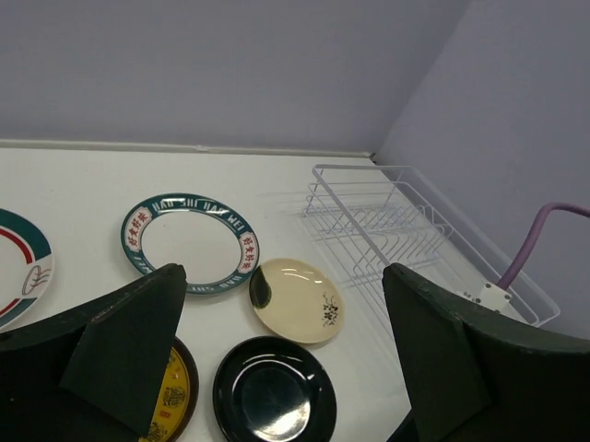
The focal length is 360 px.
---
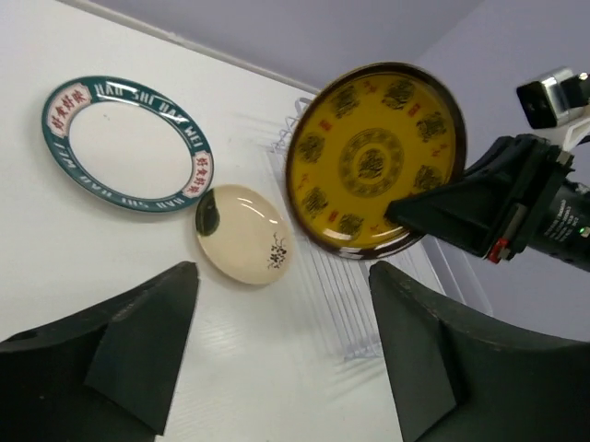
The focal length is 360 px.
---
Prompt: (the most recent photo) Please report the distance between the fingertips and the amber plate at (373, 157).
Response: The fingertips are 158 millimeters from the amber plate at (373, 157).

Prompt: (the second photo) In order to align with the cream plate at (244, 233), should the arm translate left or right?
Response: Pretty sure it's left.

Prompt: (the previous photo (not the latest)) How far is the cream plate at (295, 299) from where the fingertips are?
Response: 407 millimeters.

